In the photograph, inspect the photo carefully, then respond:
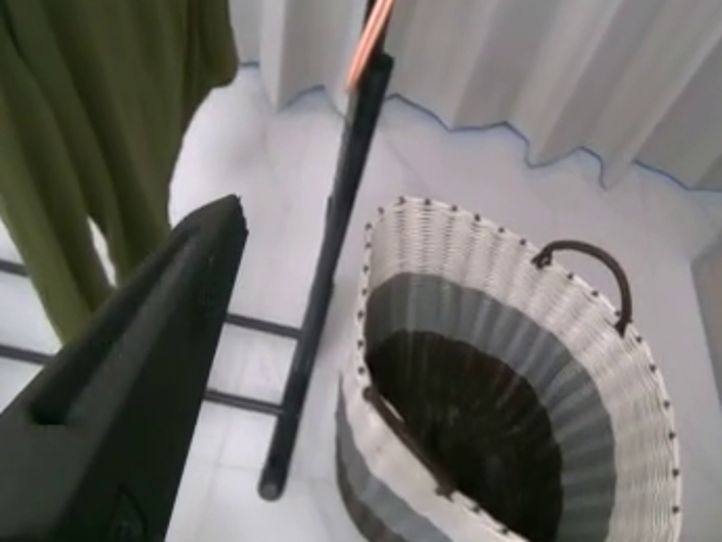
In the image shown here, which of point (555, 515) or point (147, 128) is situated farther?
point (555, 515)

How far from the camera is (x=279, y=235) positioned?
1.333 meters

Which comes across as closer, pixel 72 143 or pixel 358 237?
pixel 72 143

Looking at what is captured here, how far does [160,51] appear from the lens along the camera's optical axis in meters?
0.656

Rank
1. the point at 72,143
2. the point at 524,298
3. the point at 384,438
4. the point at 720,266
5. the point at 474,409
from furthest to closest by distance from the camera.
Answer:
1. the point at 720,266
2. the point at 474,409
3. the point at 524,298
4. the point at 384,438
5. the point at 72,143

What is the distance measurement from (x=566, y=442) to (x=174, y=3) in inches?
30.85

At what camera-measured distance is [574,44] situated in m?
1.233

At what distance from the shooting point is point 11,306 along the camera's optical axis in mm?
1185

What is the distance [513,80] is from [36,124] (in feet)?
3.568

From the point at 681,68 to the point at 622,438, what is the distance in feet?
2.442

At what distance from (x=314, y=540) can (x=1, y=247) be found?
2.375 feet

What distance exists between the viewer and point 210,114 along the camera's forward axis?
1.453 metres

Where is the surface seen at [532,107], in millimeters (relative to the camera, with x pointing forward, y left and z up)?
(1429, -376, 358)

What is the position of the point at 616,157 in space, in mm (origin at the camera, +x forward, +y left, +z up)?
(1453, -575, 254)

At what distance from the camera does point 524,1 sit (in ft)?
3.924

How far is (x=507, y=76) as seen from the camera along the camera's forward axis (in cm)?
137.5

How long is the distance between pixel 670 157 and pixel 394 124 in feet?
2.111

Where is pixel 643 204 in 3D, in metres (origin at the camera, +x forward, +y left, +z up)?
(1.522, -0.667, 0.158)

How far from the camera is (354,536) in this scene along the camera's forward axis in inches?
42.61

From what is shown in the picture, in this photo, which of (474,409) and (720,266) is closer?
(474,409)

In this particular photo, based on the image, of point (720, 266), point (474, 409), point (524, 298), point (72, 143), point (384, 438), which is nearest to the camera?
point (72, 143)

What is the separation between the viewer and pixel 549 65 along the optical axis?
132.0 centimetres

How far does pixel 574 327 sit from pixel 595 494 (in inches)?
8.93
